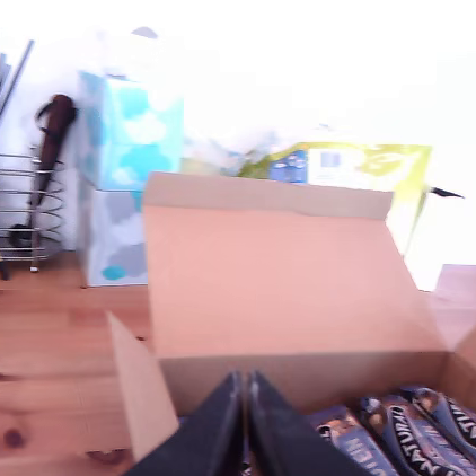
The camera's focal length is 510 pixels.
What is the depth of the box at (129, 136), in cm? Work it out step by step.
Real size ≈ 11.9 cm
Edge pixels: (127, 191), (132, 82)
Size in the image = √((132 - 127)² + (191 - 82)²) = 109 px
Depth = focal length · real size / size in the image = 510 · 11.9 / 109 = 55.7 cm
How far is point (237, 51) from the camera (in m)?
0.67
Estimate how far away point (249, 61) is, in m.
0.68
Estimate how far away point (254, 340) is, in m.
0.36
